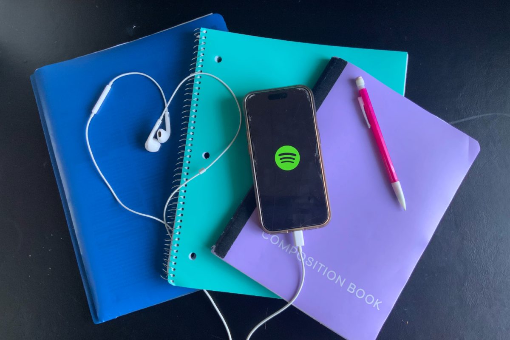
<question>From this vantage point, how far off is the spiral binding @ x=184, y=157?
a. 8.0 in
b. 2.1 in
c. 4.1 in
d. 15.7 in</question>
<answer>d. 15.7 in</answer>
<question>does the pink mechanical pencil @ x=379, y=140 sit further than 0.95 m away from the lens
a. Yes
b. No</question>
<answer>b. No</answer>
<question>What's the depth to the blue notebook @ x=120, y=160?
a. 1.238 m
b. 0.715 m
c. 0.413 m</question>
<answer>c. 0.413 m</answer>
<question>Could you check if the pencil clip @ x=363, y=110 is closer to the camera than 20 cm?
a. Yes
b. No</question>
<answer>b. No</answer>
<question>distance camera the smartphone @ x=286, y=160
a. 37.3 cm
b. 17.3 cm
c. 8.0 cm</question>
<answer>a. 37.3 cm</answer>
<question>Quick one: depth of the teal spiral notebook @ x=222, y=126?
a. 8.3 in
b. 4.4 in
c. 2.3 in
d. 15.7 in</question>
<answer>d. 15.7 in</answer>
